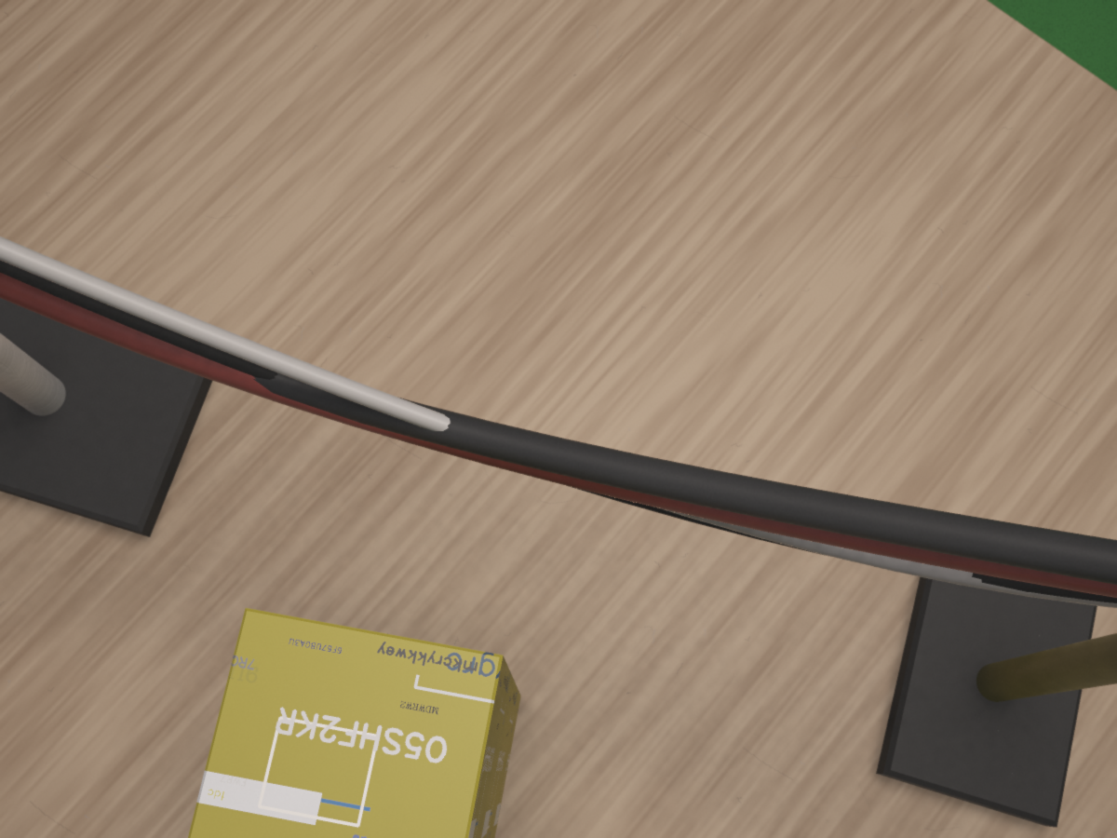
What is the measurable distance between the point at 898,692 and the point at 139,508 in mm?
318

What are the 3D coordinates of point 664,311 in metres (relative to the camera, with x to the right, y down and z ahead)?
(0.047, -0.048, 0.546)

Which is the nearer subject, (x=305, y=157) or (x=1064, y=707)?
(x=1064, y=707)

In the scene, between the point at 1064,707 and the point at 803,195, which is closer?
the point at 1064,707

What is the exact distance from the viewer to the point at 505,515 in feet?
1.707

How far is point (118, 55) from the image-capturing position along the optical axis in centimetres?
58.0

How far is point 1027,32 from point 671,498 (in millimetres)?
377

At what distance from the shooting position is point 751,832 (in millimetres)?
486

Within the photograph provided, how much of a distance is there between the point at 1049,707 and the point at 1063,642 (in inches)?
1.06

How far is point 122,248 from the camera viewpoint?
1.815 feet

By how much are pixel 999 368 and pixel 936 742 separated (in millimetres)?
166

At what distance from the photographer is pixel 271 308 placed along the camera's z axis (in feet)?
1.790

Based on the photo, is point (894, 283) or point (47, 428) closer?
point (47, 428)

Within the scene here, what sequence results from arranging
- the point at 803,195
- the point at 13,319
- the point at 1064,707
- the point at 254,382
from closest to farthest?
1. the point at 254,382
2. the point at 1064,707
3. the point at 13,319
4. the point at 803,195

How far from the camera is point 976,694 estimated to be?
0.486 metres

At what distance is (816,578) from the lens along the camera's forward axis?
0.513 metres

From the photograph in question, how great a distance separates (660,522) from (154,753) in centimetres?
22.6

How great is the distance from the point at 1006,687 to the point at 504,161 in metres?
0.311

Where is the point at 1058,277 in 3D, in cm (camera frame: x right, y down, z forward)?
(22.5, -6.3, 55.1)

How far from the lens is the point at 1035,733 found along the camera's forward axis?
482 millimetres

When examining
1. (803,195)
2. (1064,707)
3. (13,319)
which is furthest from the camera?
(803,195)

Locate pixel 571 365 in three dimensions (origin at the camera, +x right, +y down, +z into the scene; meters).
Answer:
(0.006, -0.024, 0.539)

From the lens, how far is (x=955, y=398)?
0.535m
